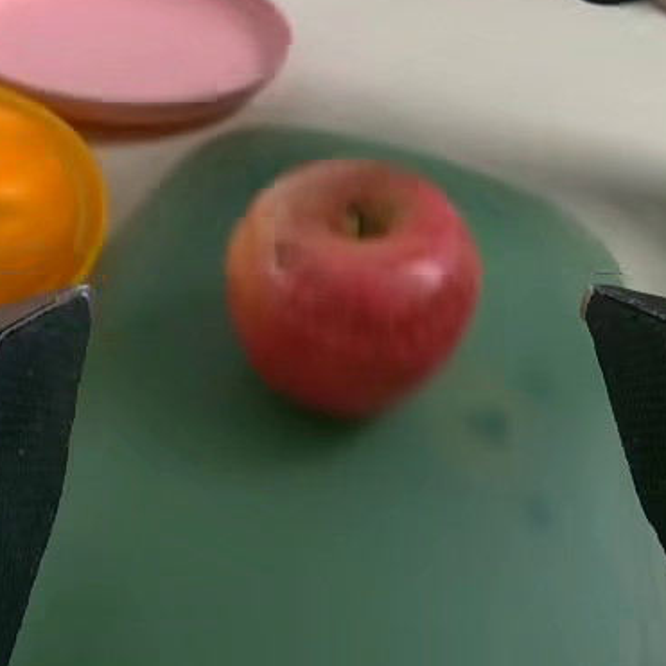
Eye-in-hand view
The physical width of the apple comes out to 7.8 centimeters.
The actual distance between the apple at (352, 255) and the shallow pink plastic plate at (128, 38) is close to 27.7 centimeters.
In this image, the depth of the shallow pink plastic plate is roughly 41.5 centimeters.
